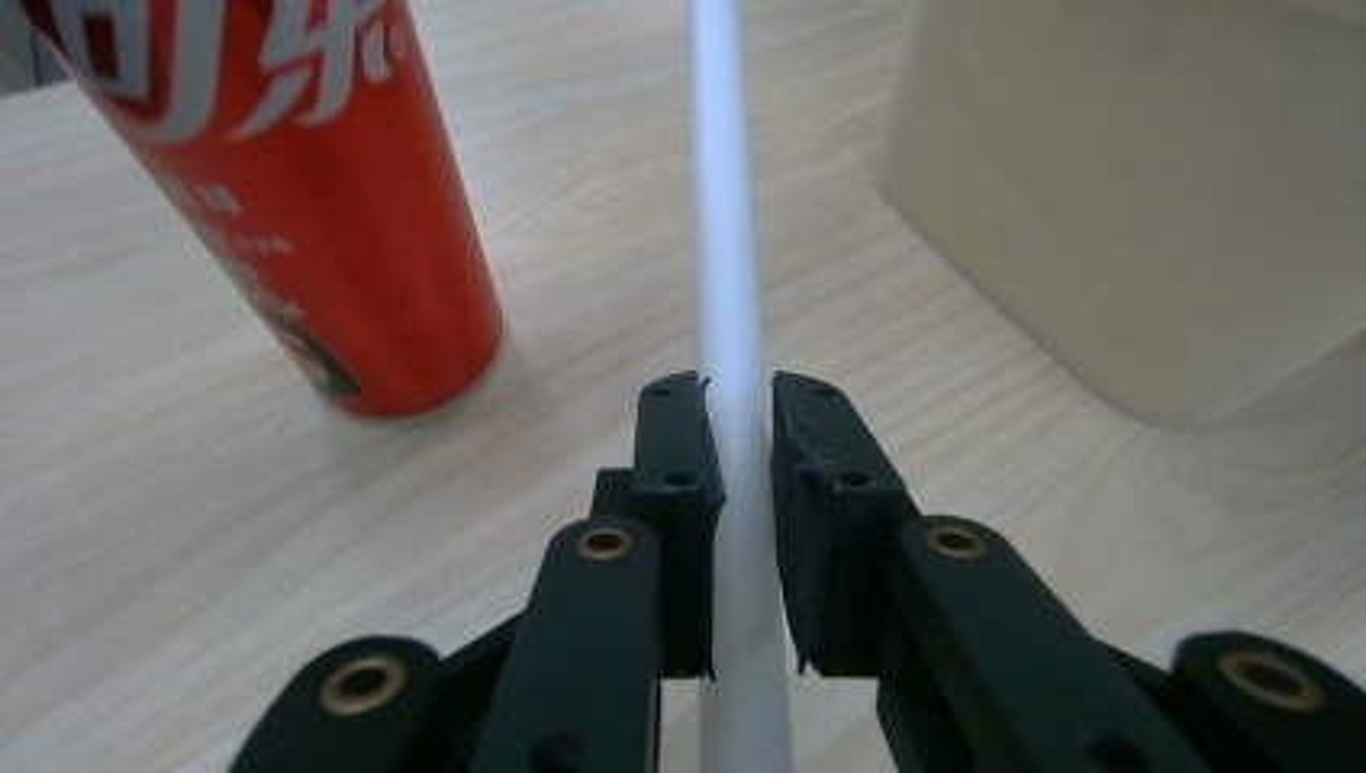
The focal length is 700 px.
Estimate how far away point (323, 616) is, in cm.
16.3
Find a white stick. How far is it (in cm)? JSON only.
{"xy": [745, 732], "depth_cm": 7.9}
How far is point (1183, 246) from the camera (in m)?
0.160
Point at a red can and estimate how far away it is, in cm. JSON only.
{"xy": [262, 98], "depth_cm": 10.9}
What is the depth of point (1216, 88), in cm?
13.8
